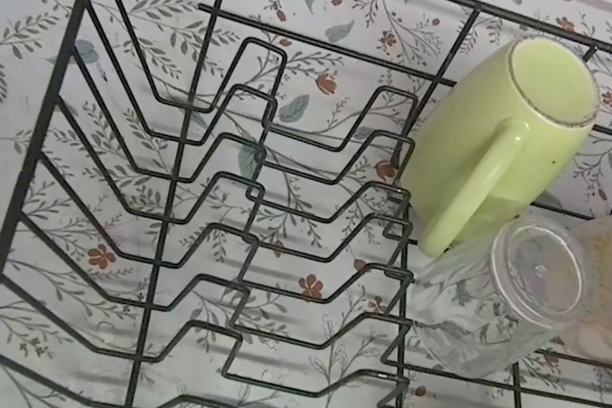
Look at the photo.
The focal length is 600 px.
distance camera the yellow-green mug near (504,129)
Depth: 30.9 cm.
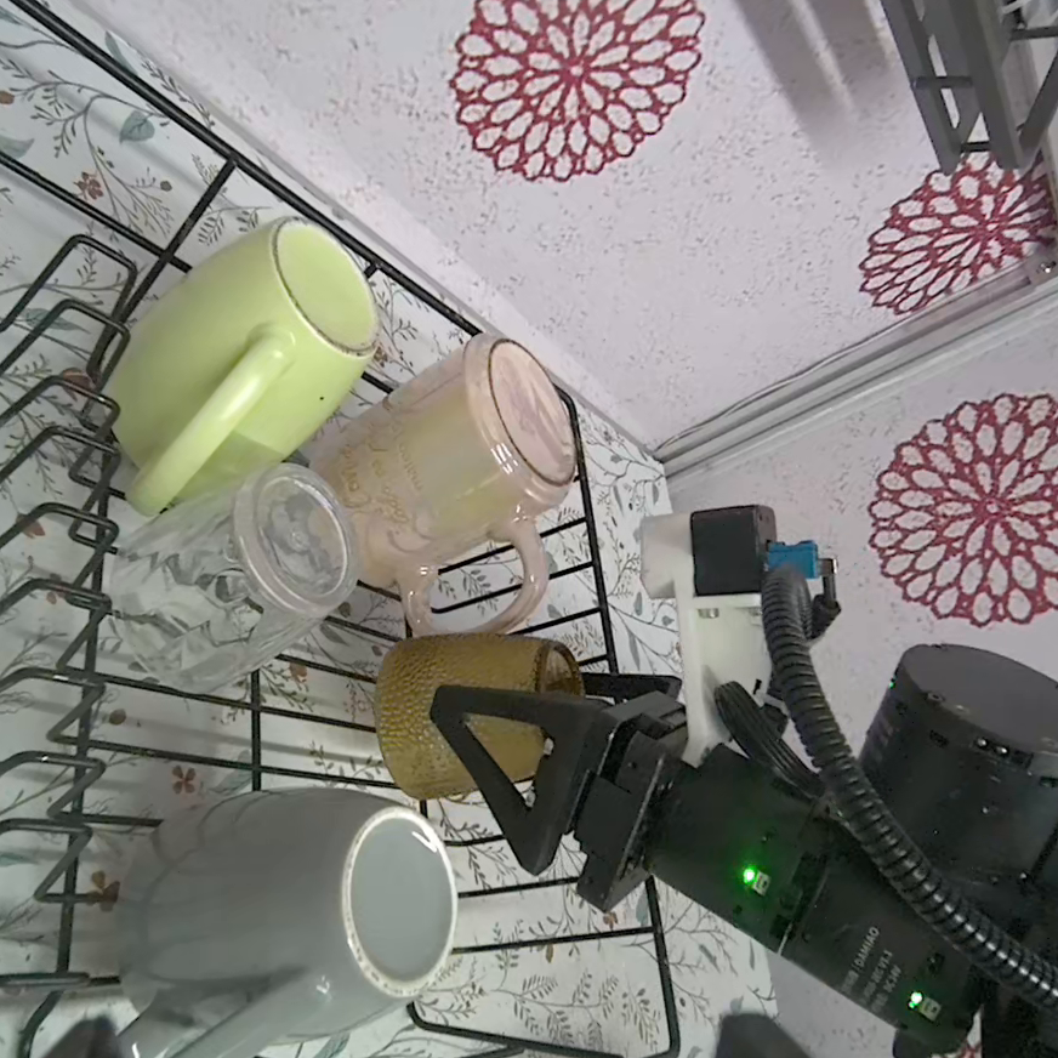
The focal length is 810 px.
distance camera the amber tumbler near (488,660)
Depth: 36.8 cm.
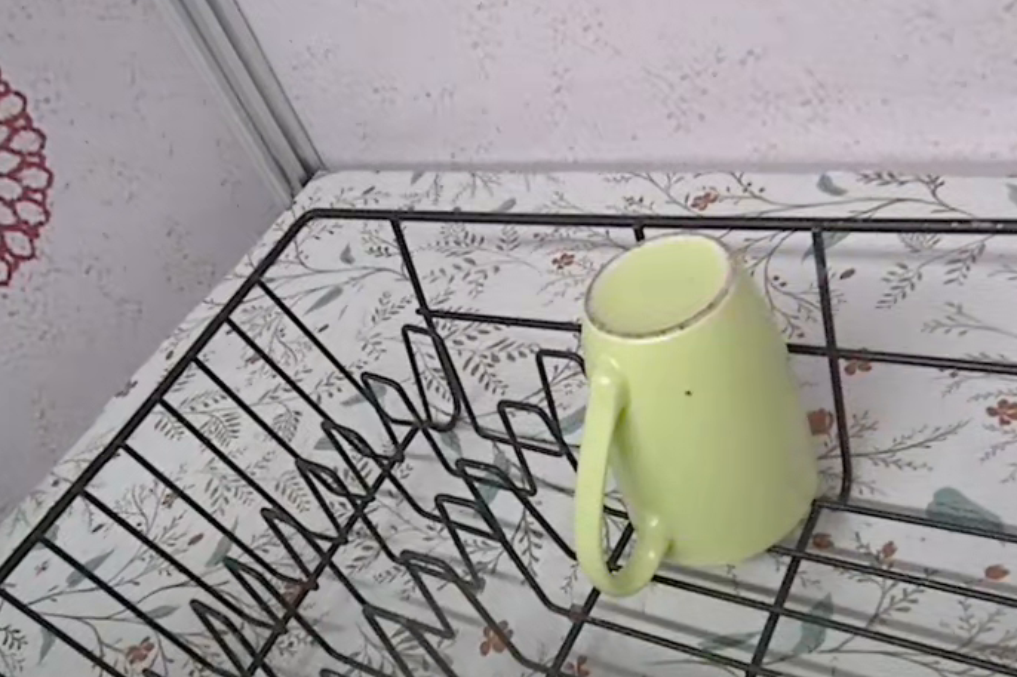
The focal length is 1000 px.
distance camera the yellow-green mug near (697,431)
Depth: 35.8 cm.
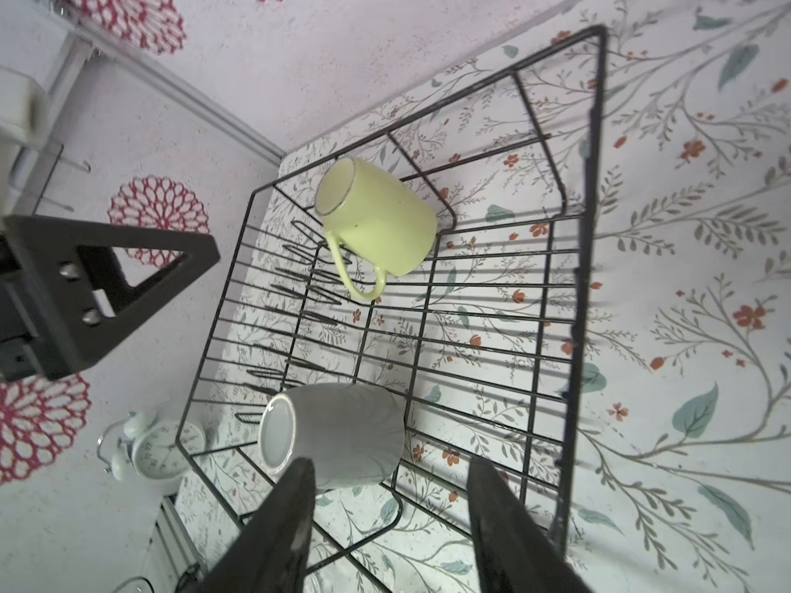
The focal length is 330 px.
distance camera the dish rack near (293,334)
Depth: 48.1 cm.
